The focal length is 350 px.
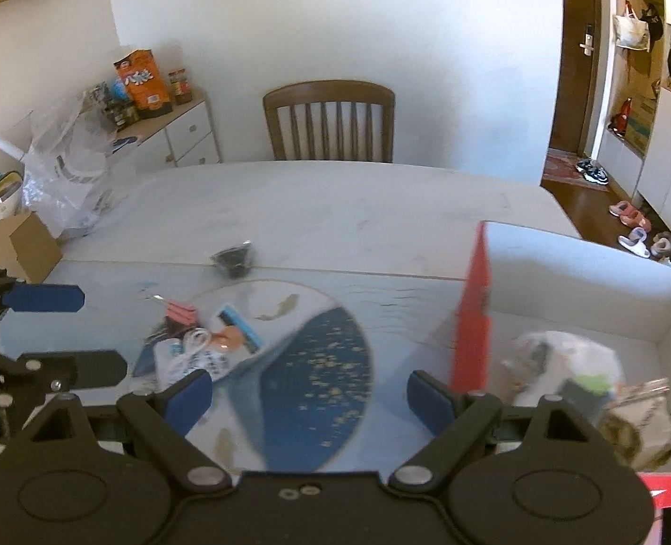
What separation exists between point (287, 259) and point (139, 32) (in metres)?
1.285

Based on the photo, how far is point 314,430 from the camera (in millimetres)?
269

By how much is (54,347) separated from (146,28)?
1.275m

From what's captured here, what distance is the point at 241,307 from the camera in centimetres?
37.7

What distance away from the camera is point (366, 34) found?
960 millimetres

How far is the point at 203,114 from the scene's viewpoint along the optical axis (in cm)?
116.3

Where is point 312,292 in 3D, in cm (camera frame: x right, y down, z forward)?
(-2.5, 2.2, 38.9)

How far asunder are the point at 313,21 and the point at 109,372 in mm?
1197

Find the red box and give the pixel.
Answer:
[472,319]

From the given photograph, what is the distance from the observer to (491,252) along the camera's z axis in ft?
0.997

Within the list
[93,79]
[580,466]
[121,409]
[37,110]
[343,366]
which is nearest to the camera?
[580,466]

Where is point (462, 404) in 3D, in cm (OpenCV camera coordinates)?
(3.7, 3.7, 9.0)

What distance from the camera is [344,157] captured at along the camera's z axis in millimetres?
1261

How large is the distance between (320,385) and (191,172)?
1.810 ft

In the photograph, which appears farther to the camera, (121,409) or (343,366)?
(343,366)

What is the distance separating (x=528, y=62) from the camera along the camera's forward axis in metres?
0.901

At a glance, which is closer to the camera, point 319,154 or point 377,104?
point 377,104

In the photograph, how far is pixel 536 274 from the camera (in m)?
0.302
